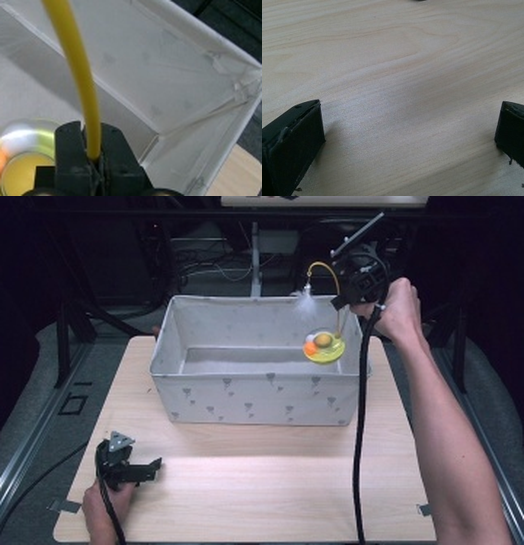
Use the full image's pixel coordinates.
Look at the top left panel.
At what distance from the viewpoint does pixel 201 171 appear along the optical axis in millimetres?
276

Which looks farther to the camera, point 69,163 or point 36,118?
point 36,118

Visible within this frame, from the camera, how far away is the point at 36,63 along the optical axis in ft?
1.474

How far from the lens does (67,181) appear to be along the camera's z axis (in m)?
0.079

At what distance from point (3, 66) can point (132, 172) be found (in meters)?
0.398

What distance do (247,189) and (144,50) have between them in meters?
0.256

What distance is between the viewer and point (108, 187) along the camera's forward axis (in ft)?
0.261

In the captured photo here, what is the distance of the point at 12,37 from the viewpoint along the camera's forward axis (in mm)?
452

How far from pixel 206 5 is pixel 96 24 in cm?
106.5

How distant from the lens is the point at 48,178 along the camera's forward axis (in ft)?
0.292

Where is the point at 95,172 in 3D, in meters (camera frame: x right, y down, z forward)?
(-0.010, 0.020, 0.088)

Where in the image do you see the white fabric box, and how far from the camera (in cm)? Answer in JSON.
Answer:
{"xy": [219, 62], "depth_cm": 33.3}

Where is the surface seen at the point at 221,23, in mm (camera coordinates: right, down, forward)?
(347, -297, 1458)

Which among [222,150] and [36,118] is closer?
[222,150]

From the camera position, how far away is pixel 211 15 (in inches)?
57.49

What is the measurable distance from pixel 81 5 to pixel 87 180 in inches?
13.30

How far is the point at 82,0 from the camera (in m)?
0.381

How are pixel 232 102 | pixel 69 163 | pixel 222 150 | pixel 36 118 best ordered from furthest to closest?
pixel 36 118 → pixel 232 102 → pixel 222 150 → pixel 69 163
